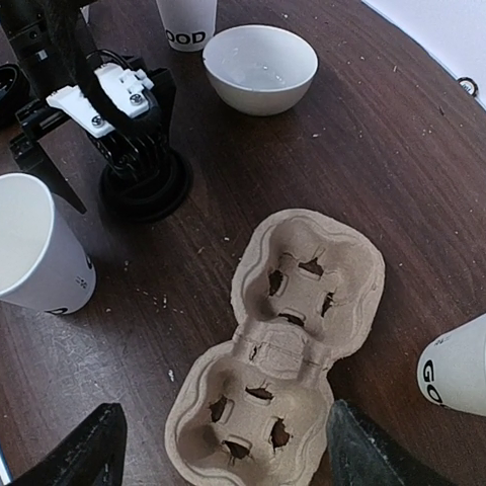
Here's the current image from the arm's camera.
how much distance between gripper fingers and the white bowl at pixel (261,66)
369 mm
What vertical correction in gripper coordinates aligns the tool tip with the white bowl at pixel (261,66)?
126 mm up
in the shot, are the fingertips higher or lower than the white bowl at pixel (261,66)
lower
